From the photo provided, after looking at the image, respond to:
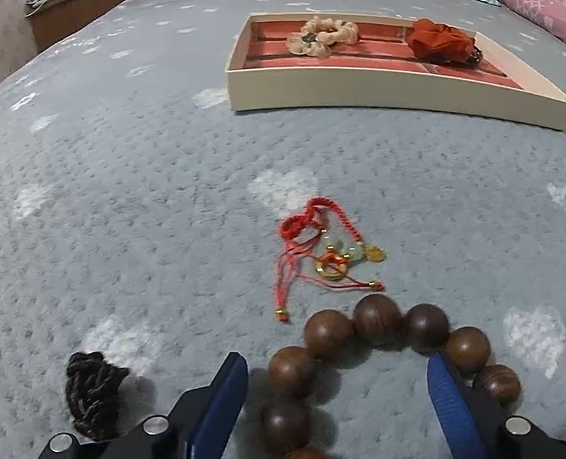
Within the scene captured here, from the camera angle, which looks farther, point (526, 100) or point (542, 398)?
point (526, 100)

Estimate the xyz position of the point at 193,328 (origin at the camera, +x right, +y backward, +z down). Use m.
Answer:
(-0.038, -0.139, 0.040)

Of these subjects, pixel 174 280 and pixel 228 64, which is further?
pixel 228 64

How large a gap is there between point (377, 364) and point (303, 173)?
0.397 ft

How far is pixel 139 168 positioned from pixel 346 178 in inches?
5.38

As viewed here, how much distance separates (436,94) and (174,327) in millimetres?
253

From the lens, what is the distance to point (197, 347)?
0.434ft

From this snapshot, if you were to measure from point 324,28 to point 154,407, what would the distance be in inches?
16.37

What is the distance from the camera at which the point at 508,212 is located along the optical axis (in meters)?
0.179

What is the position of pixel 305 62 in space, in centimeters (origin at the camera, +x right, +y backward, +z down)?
(1.8, -33.9, -17.8)

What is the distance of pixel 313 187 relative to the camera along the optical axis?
19.6cm

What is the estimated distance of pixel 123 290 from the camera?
15.4 centimetres

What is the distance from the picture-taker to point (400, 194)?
0.190m

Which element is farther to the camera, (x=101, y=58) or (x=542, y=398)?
(x=101, y=58)

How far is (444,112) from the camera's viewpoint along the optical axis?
26.3 cm

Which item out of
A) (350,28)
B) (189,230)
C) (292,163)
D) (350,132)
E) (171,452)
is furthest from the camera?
(350,28)

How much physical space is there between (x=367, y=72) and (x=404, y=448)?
244 millimetres

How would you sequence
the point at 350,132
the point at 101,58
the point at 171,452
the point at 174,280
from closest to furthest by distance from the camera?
the point at 171,452, the point at 174,280, the point at 350,132, the point at 101,58

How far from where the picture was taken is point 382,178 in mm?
200

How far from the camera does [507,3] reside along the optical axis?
1.052 meters

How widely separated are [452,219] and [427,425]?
4.47 inches

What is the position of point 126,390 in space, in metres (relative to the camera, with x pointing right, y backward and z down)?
(-0.066, -0.119, 0.062)

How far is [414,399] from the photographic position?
0.362 ft
